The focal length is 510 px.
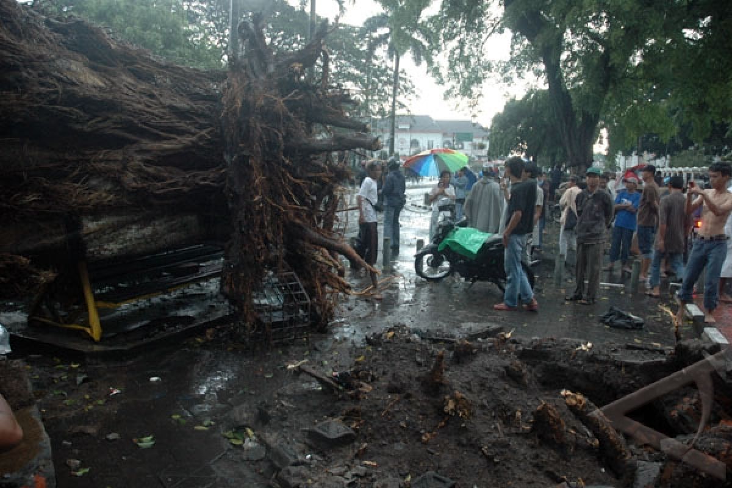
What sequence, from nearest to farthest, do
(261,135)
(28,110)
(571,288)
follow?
1. (28,110)
2. (261,135)
3. (571,288)

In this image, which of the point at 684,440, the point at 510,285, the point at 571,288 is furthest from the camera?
the point at 571,288

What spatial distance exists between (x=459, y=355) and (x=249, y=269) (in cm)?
246

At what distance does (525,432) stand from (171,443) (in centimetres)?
264

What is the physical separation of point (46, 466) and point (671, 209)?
9545 mm

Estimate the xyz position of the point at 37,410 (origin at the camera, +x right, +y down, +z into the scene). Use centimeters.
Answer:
(-207, 105, 323)

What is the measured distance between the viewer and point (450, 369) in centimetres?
461

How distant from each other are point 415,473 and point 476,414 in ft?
2.39

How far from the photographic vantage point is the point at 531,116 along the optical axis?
29.7 meters

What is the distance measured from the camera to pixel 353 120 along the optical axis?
6219mm

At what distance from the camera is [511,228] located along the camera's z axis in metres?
7.46

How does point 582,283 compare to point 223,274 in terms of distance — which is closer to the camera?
point 223,274

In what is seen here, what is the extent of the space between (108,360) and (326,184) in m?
3.14

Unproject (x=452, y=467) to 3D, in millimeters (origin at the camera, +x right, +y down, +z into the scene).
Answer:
(579, 1489, 3404)

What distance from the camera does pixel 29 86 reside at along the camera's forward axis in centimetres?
452

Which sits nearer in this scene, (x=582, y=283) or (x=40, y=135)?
(x=40, y=135)

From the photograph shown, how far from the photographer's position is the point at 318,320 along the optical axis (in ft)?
21.3

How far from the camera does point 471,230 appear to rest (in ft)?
29.7

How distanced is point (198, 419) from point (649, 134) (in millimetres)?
34053

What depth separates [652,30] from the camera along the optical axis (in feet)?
40.4

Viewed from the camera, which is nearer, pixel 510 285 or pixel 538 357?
pixel 538 357

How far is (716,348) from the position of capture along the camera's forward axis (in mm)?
4133

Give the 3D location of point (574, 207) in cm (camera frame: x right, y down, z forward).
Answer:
(442, -78, 1080)
